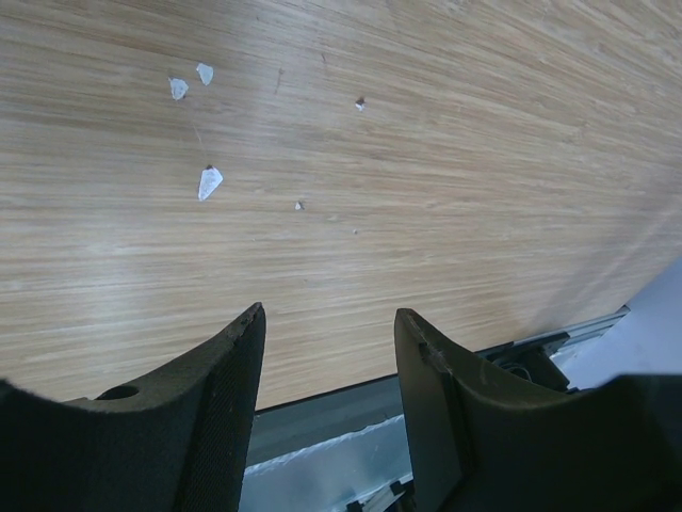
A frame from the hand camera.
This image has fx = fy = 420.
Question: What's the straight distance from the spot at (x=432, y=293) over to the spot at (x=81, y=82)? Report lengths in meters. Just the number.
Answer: 0.275

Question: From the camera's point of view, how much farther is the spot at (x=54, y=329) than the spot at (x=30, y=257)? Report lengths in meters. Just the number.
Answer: 0.030

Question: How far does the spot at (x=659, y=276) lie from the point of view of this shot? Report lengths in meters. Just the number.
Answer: 0.723

